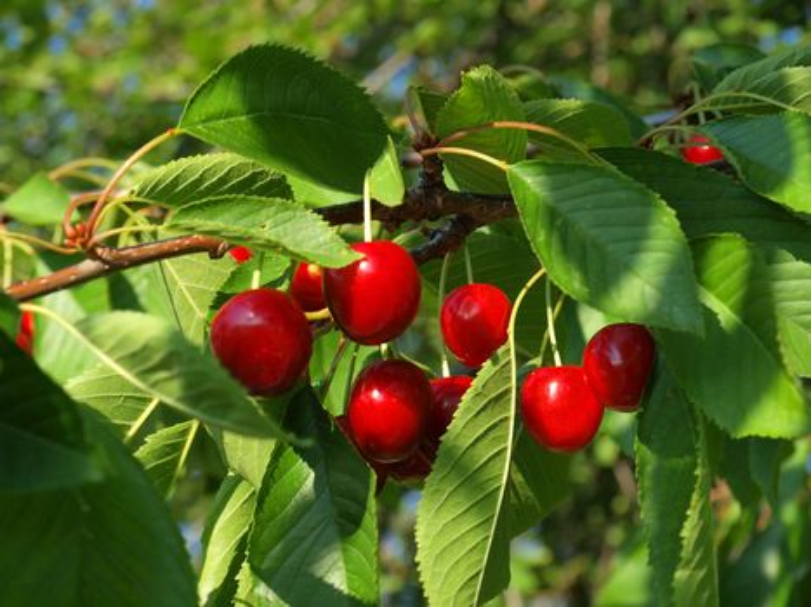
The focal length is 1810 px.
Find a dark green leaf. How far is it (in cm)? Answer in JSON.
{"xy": [289, 117], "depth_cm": 38.9}
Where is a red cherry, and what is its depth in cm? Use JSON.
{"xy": [263, 340], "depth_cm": 35.0}
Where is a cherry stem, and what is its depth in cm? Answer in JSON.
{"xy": [440, 309], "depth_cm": 42.6}
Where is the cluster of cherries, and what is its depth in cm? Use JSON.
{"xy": [402, 387], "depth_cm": 37.6}
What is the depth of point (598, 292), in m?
0.346
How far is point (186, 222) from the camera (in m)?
0.352
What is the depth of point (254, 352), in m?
0.350
